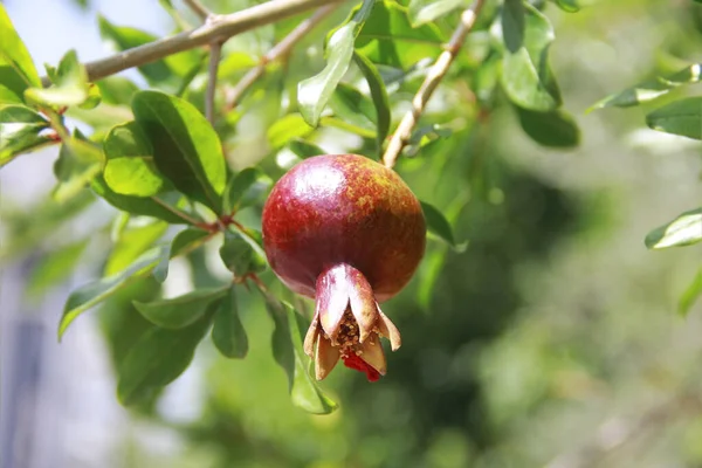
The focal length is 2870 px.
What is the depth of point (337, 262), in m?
0.76
